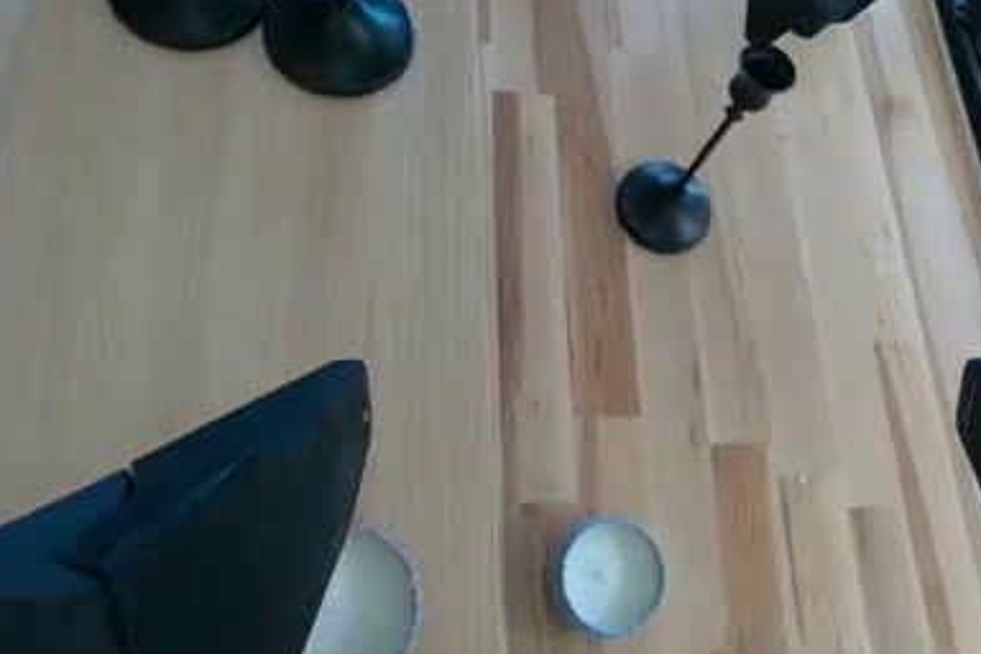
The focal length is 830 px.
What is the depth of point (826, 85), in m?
0.675
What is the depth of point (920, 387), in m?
0.587
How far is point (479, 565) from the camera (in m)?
0.322
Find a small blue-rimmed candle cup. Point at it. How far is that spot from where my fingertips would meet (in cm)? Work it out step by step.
Where the fingertips would meet: at (683, 388), depth ≈ 10.9 cm
Small blue-rimmed candle cup: at (606, 570), depth ≈ 45.5 cm
Forward = object depth - fingertip depth = 45.5 - 10.9 = 34.6 cm
Right of the fingertips ≈ -0.9 cm
Down from the fingertips ≈ 16.0 cm
Straight-line distance = sqrt(forward^2 + right^2 + down^2) = sqrt(34.6^2 + (-0.9)^2 + 16.0^2) = 38.1 cm
